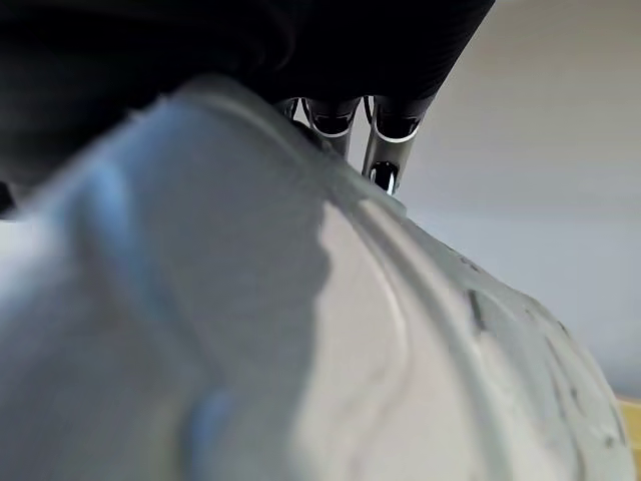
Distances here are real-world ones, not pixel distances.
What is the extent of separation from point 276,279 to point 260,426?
0.096 feet

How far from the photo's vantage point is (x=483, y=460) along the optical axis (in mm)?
73

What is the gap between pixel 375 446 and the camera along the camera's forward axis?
0.224 feet

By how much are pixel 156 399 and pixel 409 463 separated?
54 millimetres

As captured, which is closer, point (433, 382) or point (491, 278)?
point (433, 382)

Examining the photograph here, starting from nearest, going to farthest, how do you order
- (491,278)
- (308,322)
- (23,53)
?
1. (23,53)
2. (308,322)
3. (491,278)

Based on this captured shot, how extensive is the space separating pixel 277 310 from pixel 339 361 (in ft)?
0.061

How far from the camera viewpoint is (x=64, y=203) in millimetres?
61

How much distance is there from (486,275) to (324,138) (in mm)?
72

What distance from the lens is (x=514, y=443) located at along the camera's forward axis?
0.252 ft

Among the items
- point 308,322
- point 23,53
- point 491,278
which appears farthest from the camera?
point 491,278

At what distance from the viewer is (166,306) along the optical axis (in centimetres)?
6.2

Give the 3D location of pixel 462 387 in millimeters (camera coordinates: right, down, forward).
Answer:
(39, 33, 78)

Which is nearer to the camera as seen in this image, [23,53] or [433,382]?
[23,53]

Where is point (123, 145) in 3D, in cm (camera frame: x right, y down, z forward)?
(-3.5, -2.1, 6.1)

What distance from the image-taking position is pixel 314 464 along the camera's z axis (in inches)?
2.41

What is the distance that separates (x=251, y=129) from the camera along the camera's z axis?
0.069 metres

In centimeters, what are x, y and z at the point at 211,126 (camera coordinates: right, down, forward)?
(-1.9, -2.6, 6.4)

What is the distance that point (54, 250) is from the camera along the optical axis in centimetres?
6.1

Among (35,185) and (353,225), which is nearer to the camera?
(35,185)

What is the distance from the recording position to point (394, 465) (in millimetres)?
68

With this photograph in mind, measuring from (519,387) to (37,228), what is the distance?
0.386 feet

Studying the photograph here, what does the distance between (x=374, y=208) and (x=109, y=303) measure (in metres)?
0.066
